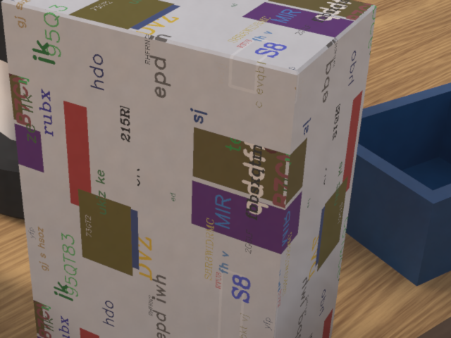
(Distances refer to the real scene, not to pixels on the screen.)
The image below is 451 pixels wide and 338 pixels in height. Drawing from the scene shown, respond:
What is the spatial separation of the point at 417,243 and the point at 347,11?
6.05 inches

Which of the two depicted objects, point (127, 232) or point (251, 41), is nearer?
point (251, 41)

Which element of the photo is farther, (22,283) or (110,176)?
(22,283)

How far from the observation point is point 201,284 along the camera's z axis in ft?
0.885

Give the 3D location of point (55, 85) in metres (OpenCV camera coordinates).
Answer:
(-0.054, -0.027, 0.261)

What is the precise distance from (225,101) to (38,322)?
0.142 m

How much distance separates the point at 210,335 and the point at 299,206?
6.0 centimetres

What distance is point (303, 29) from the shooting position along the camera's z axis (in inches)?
9.57

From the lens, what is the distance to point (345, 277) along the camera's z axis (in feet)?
1.276

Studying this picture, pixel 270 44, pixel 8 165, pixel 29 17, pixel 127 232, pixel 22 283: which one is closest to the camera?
pixel 270 44

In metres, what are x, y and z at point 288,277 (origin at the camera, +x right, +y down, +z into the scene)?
(0.020, 0.034, 0.261)

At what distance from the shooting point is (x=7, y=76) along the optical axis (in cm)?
40.1

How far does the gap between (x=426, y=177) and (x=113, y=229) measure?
241mm

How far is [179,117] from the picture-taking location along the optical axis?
24.3 cm

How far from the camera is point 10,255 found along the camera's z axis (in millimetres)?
393

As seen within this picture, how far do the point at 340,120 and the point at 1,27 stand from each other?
0.593 feet

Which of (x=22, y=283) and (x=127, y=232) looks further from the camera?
(x=22, y=283)

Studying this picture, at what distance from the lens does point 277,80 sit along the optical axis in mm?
221

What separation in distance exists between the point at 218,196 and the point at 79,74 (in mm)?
58

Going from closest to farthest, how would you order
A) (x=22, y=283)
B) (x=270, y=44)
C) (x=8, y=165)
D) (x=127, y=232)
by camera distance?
(x=270, y=44)
(x=127, y=232)
(x=22, y=283)
(x=8, y=165)

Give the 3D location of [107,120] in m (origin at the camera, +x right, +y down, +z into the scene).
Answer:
(-0.037, -0.015, 0.257)

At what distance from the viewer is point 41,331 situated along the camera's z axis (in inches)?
12.79

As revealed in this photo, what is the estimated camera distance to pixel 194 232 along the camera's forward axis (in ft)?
0.855
